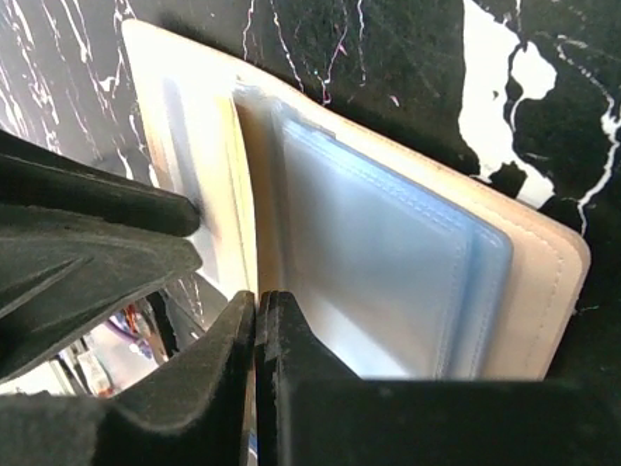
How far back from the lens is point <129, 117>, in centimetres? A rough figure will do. About 24 cm from the camera.
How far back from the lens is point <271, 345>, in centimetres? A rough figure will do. About 10 cm from the camera.
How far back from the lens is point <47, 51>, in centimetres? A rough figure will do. About 29 cm from the camera.
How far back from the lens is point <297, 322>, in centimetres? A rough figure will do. About 11 cm from the camera.
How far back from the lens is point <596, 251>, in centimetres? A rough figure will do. About 9 cm from the camera.
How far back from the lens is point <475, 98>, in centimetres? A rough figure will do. About 10 cm from the camera.
